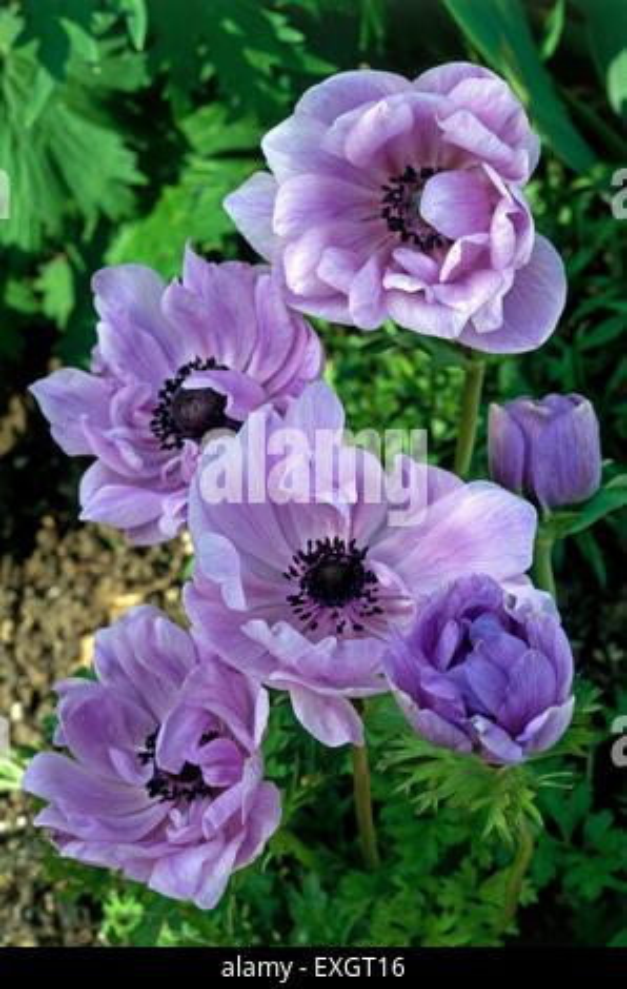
Question: I want to know how far pixel (575, 499) is from the camera. Round it. Tell me briefly.
Answer: Approximately 23 inches.

Question: Could you work out the distance between the pale mauve anemone flower at (407, 207) and the dark purple flower center disc at (333, 586)? Round it. Tell me briefly.
Answer: Around 4 inches.

Question: More than 53 inches between the camera and the dark purple flower center disc at (333, 586)? Write 1 for yes and 0 for no.
Answer: 0

Question: Report the depth value at the cluster of anemone flowers at (304, 550). Round it. Answer in a sentence.
Answer: That's 24 inches.

Question: What's the depth to the purple anemone flower at (333, 558)? Round it. Tell me briefly.
Answer: Estimated at 24 inches.

Question: How far is pixel (148, 398) located from the cluster of anemone flowers at (304, 550)? Round it. Answer in a sentence.
Answer: I get 2 inches.

Question: Work out how far the pale mauve anemone flower at (407, 207) is from the camera's viewpoint. Round it. Tell me briefly.
Answer: Roughly 24 inches.

